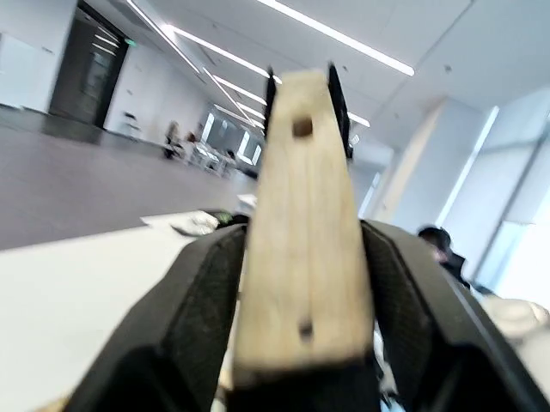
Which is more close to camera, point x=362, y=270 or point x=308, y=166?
Point x=362, y=270
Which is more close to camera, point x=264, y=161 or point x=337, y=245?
Point x=337, y=245
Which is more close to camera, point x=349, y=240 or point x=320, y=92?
Point x=349, y=240
